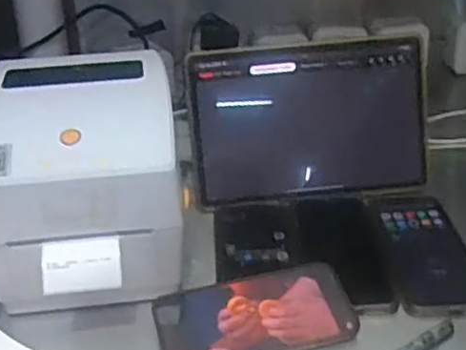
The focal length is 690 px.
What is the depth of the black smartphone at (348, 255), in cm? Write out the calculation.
Opposite edges: (320, 199), (362, 314)
True span parallel to the image plane ~ 11.4 cm
Span in pixels = sqrt((362 - 320)**2 + (314 - 199)**2) = 122 px
Distance from the camera = focal length * true span / span in pixels = 690 * 11.4 / 122 = 64.5 cm
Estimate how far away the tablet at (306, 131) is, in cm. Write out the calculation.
Opposite edges: (191, 129), (424, 111)
True span parallel to the image plane ~ 24.6 cm
Span in pixels = sqrt((424 - 191)**2 + (129 - 111)**2) = 234 px
Distance from the camera = focal length * true span / span in pixels = 690 * 24.6 / 234 = 72.5 cm
